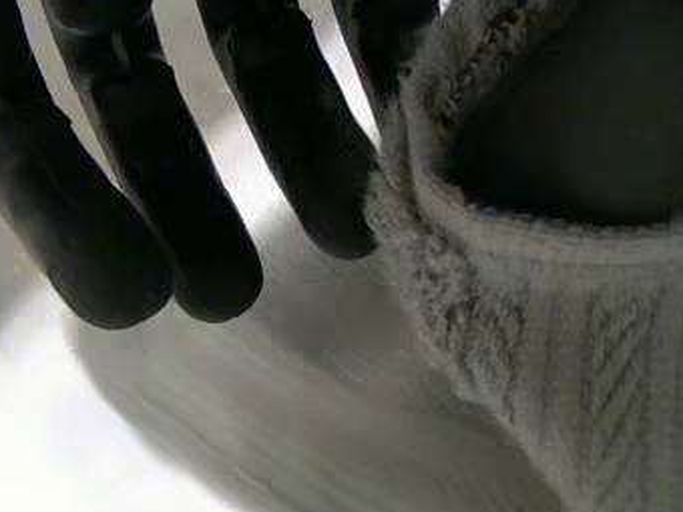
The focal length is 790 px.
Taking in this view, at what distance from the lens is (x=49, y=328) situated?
1.808 ft

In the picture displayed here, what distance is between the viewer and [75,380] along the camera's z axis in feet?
1.416

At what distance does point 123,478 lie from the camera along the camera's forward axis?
306 mm

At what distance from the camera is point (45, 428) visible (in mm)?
407

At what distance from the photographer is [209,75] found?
663mm

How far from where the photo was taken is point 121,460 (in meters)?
0.318

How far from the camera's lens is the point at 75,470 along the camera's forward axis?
0.342 metres

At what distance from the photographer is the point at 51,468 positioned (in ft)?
1.187
